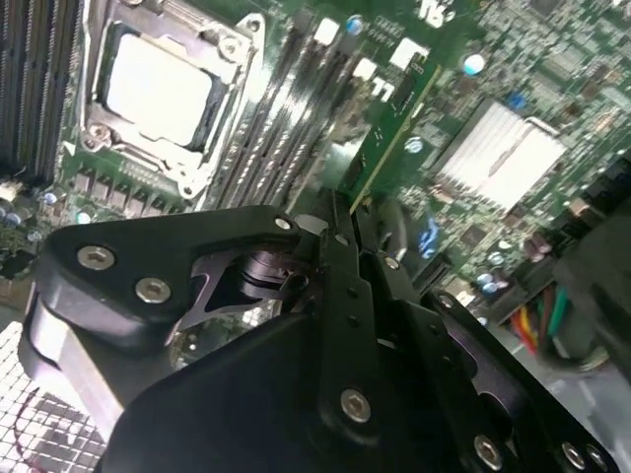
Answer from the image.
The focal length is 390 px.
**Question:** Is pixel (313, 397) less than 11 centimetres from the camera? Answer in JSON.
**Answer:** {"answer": true}

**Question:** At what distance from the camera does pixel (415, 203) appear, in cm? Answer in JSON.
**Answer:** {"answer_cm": 21.4}

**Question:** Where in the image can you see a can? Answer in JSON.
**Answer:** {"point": null}

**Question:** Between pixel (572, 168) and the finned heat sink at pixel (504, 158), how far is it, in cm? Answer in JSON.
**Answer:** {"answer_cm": 4.4}

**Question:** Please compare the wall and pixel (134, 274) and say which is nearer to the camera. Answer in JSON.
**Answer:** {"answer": null}

